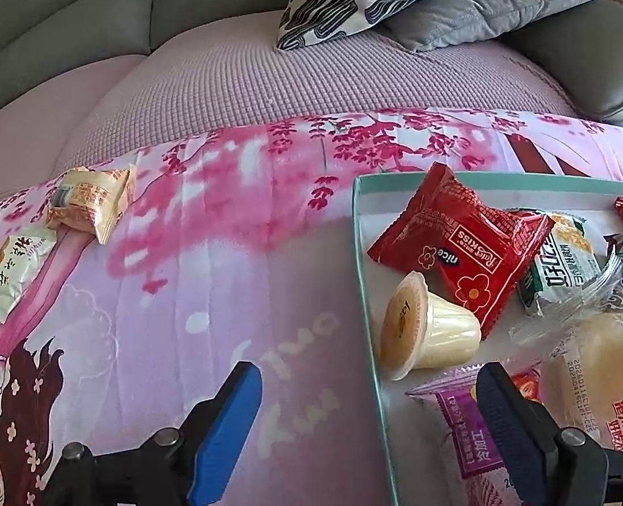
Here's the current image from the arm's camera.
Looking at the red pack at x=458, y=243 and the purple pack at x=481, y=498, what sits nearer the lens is the purple pack.
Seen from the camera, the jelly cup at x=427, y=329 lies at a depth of 127 mm.
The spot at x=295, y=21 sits 406 mm from the camera.
